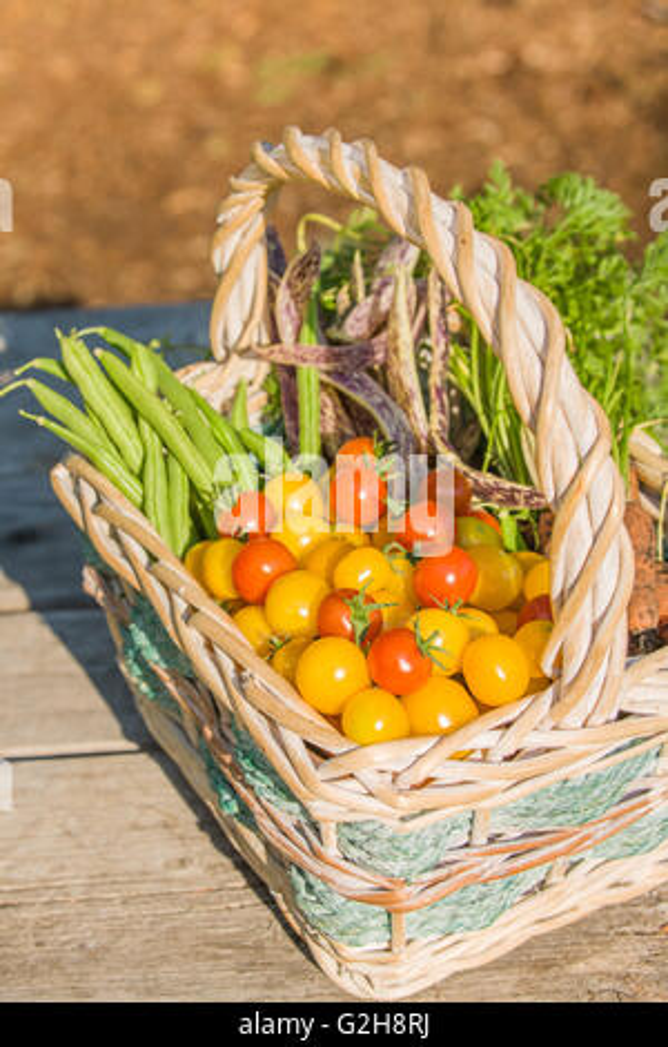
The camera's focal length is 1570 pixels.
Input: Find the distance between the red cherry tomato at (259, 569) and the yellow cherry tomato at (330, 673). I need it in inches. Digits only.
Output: 2.8
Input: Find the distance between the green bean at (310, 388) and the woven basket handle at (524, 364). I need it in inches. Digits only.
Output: 7.8
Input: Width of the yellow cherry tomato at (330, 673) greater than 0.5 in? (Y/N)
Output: Y
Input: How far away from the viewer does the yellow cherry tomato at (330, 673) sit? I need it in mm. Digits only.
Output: 558
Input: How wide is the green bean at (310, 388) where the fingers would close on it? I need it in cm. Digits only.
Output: 1.0
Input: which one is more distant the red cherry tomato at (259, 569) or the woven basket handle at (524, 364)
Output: red cherry tomato
